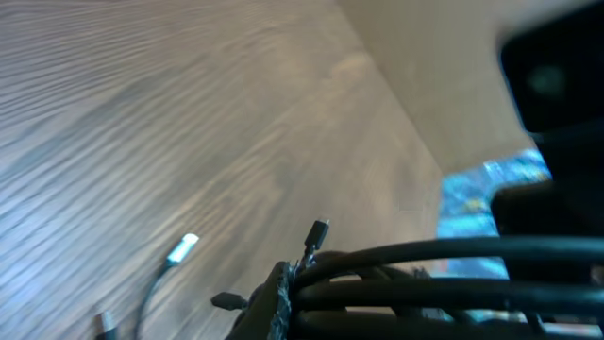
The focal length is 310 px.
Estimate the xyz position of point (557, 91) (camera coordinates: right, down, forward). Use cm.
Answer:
(8.8, -2.8, 10.5)

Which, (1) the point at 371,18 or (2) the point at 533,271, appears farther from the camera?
(1) the point at 371,18

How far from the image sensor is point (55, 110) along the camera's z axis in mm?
239

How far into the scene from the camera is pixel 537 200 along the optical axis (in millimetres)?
114

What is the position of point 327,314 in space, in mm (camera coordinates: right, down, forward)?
(5, 30, 63)

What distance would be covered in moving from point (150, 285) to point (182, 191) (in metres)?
0.09

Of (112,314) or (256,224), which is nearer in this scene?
(112,314)

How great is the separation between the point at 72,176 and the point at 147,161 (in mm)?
59

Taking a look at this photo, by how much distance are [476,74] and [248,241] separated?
2.194 feet

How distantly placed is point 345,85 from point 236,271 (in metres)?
0.45

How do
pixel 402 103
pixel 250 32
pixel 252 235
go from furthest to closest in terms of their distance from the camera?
pixel 402 103 > pixel 250 32 > pixel 252 235

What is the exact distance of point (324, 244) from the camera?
0.41 metres

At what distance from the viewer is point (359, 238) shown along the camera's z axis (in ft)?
1.55

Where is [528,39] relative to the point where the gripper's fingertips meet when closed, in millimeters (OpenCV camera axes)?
(77, -78, 7)

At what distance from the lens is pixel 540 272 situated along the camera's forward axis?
0.13 meters

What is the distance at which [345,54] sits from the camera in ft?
2.23

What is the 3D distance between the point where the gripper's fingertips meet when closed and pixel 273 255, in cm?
25.7

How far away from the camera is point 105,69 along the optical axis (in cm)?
27.9

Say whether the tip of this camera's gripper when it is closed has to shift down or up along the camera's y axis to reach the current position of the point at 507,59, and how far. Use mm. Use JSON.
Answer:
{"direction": "up", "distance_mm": 73}

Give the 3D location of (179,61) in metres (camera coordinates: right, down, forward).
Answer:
(-0.138, -0.122, 0.342)

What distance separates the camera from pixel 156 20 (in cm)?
33.9

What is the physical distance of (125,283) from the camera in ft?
0.76

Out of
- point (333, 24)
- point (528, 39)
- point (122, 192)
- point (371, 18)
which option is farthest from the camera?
point (371, 18)

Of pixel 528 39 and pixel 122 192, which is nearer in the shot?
pixel 528 39

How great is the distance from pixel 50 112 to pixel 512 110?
2.782 feet

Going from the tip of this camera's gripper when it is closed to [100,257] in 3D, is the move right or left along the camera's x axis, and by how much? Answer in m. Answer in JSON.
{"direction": "left", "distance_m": 0.150}

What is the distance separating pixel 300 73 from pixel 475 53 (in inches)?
17.38
